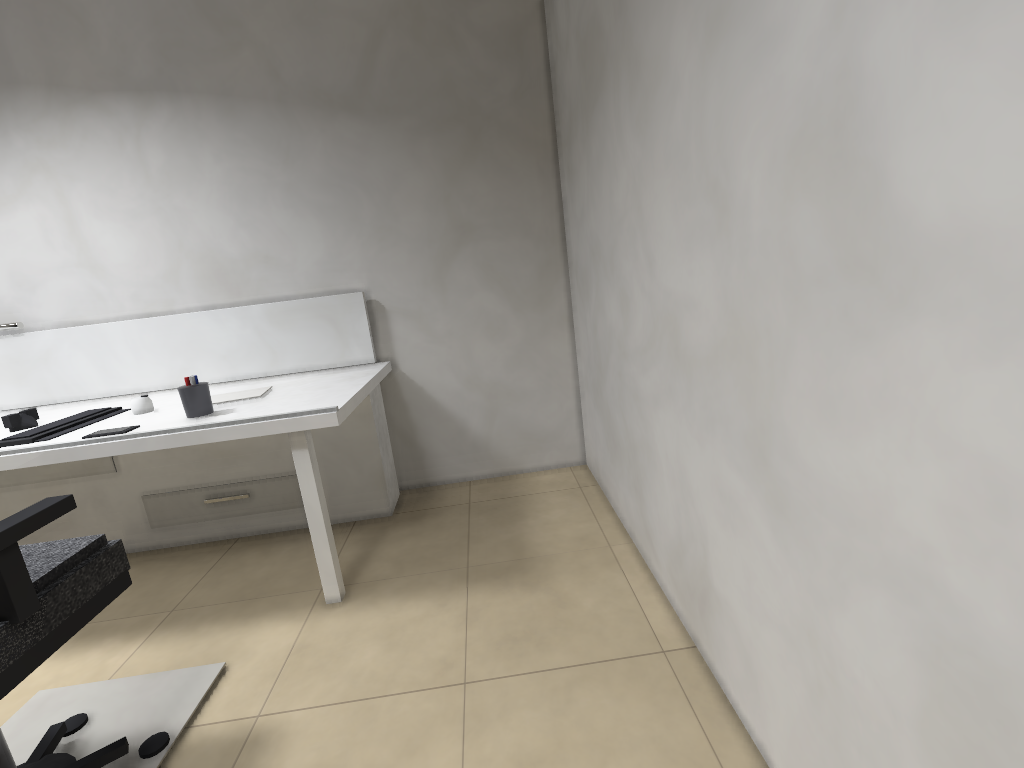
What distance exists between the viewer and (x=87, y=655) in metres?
1.775

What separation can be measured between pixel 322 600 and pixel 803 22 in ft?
7.128

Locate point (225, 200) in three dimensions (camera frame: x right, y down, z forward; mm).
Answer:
(-1460, -935, 2506)

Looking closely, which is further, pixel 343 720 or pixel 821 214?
pixel 343 720

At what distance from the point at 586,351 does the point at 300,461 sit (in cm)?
143.4

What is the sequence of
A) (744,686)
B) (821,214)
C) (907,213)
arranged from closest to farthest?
1. (907,213)
2. (821,214)
3. (744,686)

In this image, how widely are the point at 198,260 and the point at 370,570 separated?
5.983 ft

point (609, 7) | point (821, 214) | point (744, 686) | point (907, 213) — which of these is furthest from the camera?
point (609, 7)

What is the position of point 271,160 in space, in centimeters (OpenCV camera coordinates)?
(-121.4, -112.9, 248.3)

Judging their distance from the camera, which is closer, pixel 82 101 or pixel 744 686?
pixel 744 686

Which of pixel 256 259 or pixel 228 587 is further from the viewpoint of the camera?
pixel 256 259

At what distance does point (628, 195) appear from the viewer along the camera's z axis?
155.4cm

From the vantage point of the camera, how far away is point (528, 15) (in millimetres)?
2432

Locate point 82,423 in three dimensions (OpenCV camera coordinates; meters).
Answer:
(-1.727, 0.159, 1.978)

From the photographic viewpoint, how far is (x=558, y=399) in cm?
284.8

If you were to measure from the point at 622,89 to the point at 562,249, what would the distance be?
3.954ft

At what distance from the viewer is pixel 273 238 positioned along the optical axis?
2.559 m

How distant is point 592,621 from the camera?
1637 millimetres

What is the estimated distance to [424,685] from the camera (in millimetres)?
1458

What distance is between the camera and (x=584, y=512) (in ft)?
7.779

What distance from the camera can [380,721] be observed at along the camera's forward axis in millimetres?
1354

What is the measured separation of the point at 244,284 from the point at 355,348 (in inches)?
26.17

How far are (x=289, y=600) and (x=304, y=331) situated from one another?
52.15 inches
